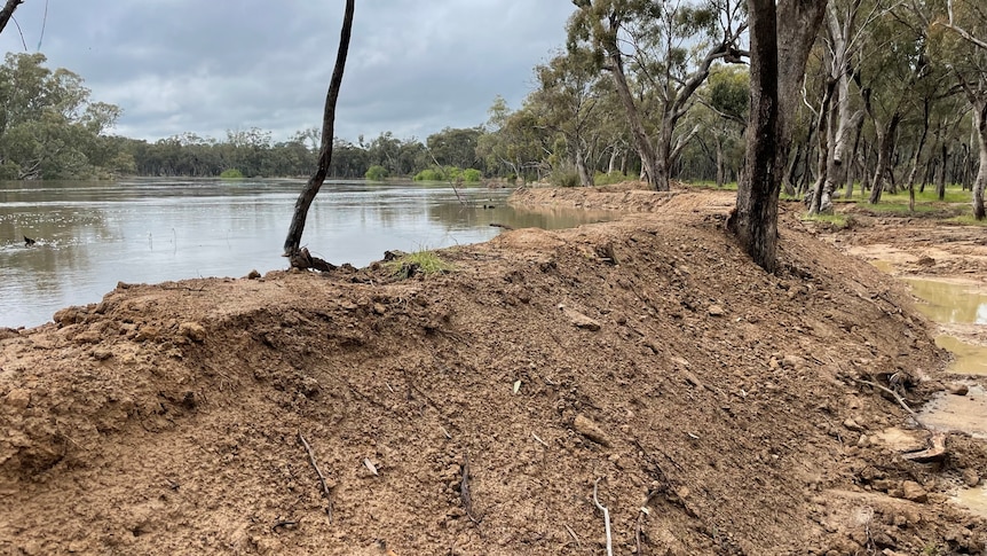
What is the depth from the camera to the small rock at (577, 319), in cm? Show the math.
Opposite edges: (557, 307), (600, 329)
Physical size across the line of sight: about 35.4 cm
Apparent size = sqrt((600 - 557)^2 + (329 - 307)^2) = 48 px
Focal length: about 590 px
Depth = focal length * physical size / apparent size = 590 * 35.4 / 48 = 435.1 cm
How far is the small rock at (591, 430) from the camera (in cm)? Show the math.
Opposite edges: (572, 421), (611, 444)
Physical size across the line of sight: about 24.2 cm
Apparent size = sqrt((611 - 572)^2 + (444 - 421)^2) = 45 px
Depth = focal length * physical size / apparent size = 590 * 24.2 / 45 = 317.3 cm
